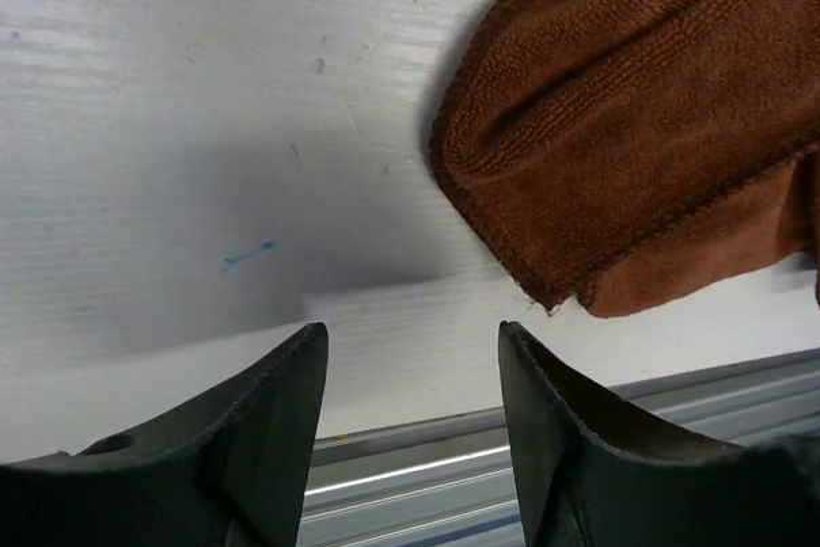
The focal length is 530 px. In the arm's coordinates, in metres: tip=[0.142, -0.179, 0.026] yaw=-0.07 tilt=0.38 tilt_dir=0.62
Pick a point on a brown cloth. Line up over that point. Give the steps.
Brown cloth: pixel (649, 136)
Spot straight below the gripper: (398, 289)
Error right in the picture ≈ 0.070 m
Error up in the picture ≈ 0.047 m
Picture right, in the arm's axes = (cos(yaw), sin(yaw)) = (cos(-0.07), sin(-0.07)) = (0.998, -0.070)
Picture up, in the arm's axes = (-sin(yaw), cos(yaw)) = (0.070, 0.998)
Move = error right × picture right + error up × picture up = 0.070 × (0.998, -0.070) + 0.047 × (0.070, 0.998) = (0.073, 0.042) m
Goal = tip + move = (0.142, -0.179) + (0.073, 0.042) = (0.215, -0.137) m
Length of the move = √(0.073² + 0.042²) = 0.084 m
Lined up to begin with (within 0.02 m)? 0.084 ≥ 0.02, so no
